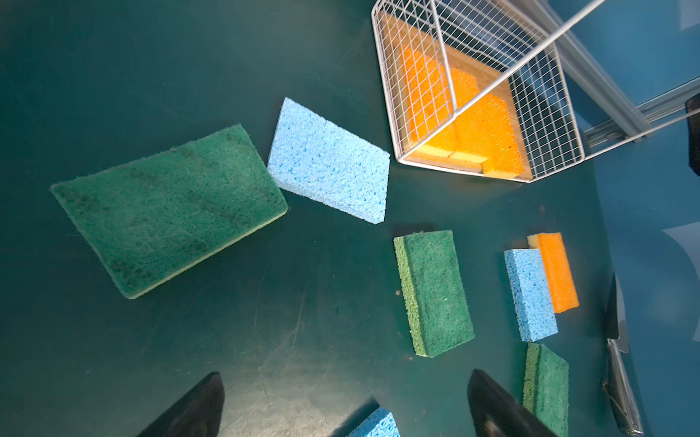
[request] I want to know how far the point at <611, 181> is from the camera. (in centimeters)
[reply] 57.6
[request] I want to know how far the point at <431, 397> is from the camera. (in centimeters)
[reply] 24.7
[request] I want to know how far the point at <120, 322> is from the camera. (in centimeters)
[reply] 14.9
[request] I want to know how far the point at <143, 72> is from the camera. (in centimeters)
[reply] 18.2
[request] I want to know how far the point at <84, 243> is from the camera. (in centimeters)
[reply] 14.9
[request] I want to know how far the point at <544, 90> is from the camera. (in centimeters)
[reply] 51.7
